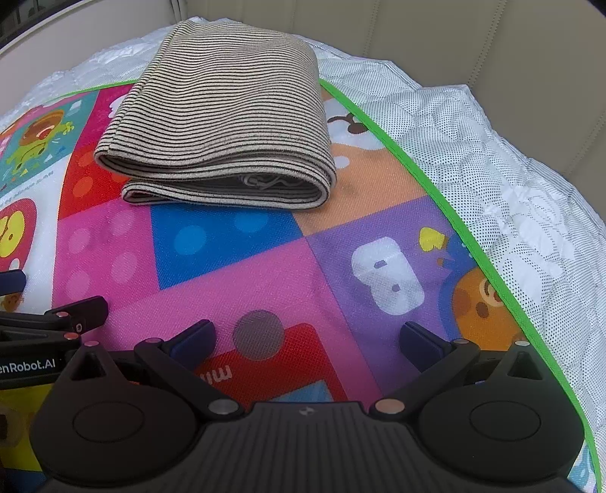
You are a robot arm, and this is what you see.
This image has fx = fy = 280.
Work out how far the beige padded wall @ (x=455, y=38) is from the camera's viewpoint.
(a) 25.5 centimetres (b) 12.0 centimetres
(a) 25.5 centimetres
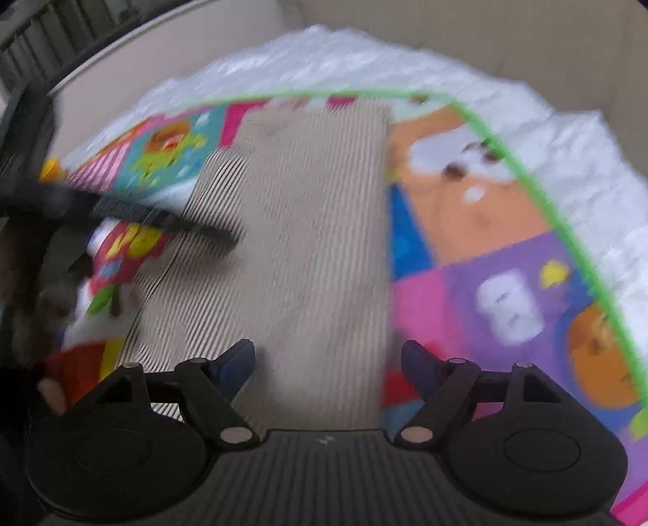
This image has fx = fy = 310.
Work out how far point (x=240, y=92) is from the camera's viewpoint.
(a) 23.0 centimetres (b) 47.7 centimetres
(b) 47.7 centimetres
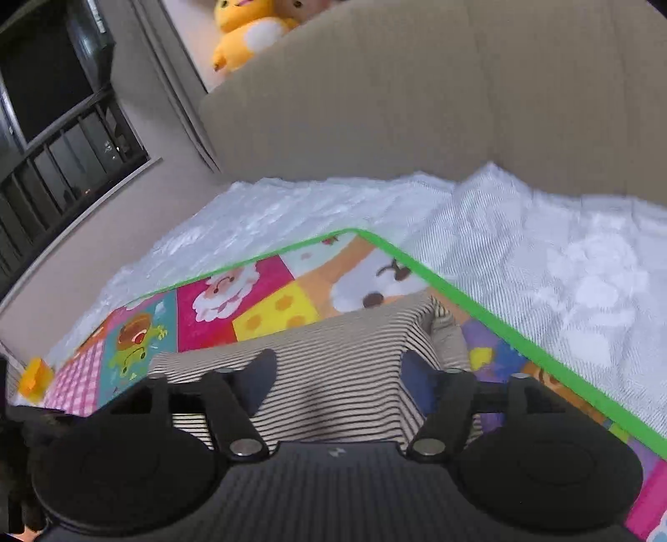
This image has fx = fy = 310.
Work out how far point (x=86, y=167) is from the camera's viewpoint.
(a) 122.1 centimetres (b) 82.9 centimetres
(a) 122.1 centimetres
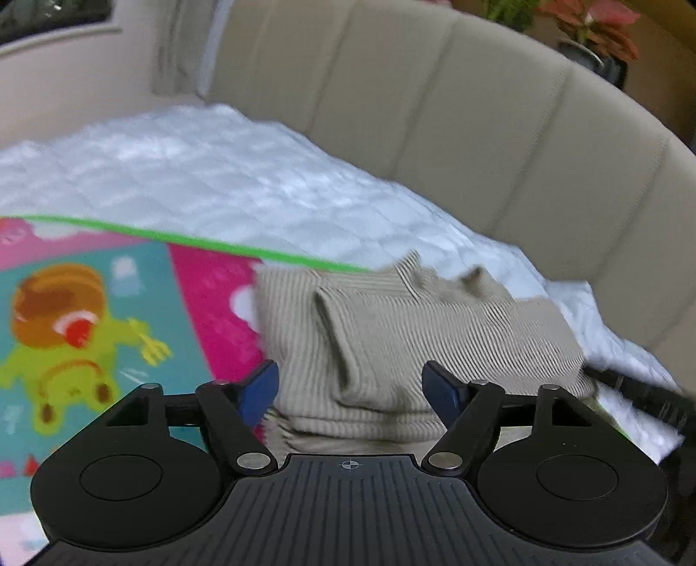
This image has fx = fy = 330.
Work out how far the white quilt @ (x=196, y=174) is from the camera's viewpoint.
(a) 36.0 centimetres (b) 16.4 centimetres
(a) 36.0 centimetres
